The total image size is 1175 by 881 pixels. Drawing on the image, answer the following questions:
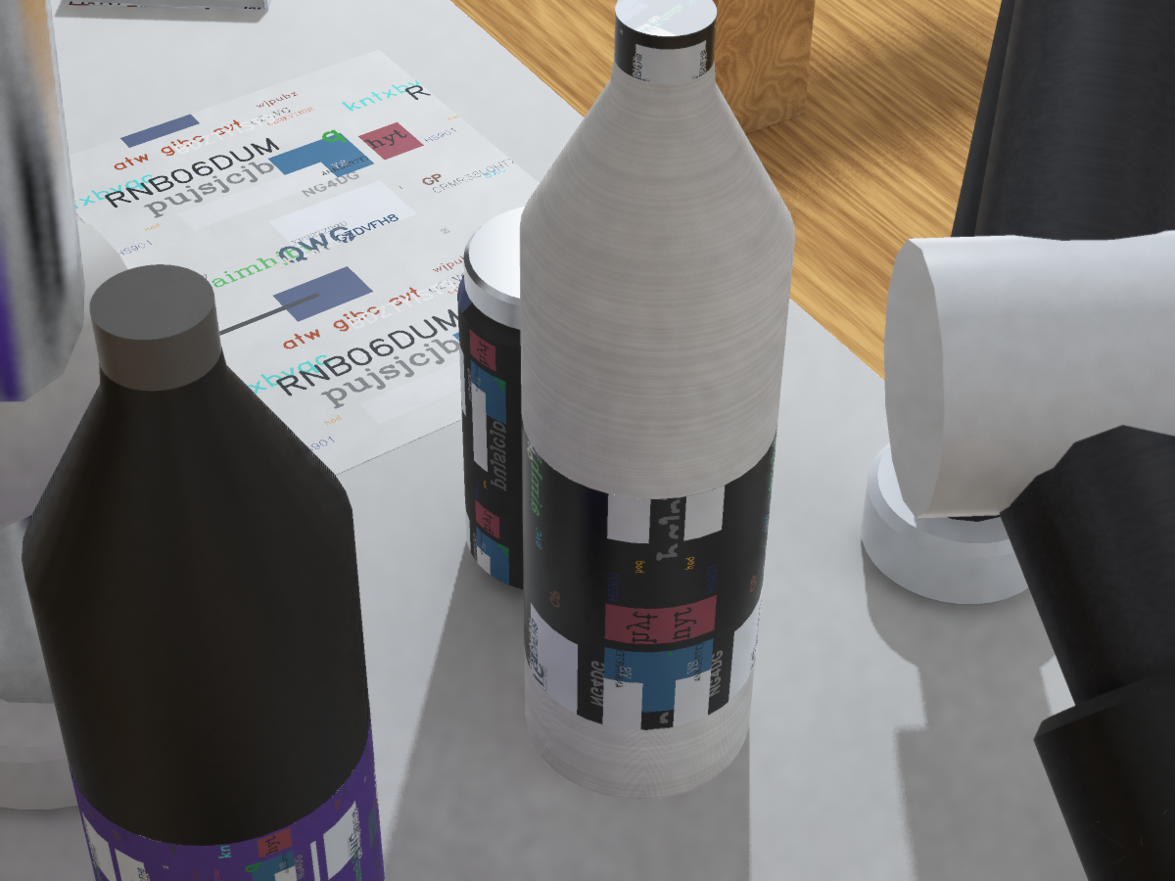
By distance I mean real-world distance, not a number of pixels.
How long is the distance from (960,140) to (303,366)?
1.59 m

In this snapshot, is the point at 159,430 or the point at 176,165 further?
the point at 176,165

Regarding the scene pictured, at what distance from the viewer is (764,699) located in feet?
2.72

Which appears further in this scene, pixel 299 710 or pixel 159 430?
pixel 299 710

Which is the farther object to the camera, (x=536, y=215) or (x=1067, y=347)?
(x=536, y=215)

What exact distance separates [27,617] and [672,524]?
0.772ft

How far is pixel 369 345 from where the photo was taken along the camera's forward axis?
99.2 cm

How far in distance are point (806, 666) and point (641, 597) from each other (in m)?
0.15

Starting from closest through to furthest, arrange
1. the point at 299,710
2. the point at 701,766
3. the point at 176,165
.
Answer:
the point at 299,710
the point at 701,766
the point at 176,165

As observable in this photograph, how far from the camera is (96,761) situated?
569 mm

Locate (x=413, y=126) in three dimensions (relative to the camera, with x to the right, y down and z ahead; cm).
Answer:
(-9.4, -17.0, 113.3)

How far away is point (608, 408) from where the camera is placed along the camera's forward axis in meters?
0.67

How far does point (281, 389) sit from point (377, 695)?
0.20 m

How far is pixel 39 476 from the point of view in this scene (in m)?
0.69

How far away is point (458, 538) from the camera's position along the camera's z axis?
2.933ft

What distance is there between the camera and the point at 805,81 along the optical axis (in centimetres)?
243.0

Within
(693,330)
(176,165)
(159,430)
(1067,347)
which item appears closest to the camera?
(1067,347)

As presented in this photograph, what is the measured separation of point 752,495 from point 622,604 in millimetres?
59

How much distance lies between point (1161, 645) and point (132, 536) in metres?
0.25

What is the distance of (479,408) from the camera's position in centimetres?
81.3

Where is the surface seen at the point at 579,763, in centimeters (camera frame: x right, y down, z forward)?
(-0.3, 12.1, 78.6)

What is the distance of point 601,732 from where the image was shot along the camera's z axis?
2.520ft

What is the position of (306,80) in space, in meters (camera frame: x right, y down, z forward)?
(-0.156, -0.200, 1.166)
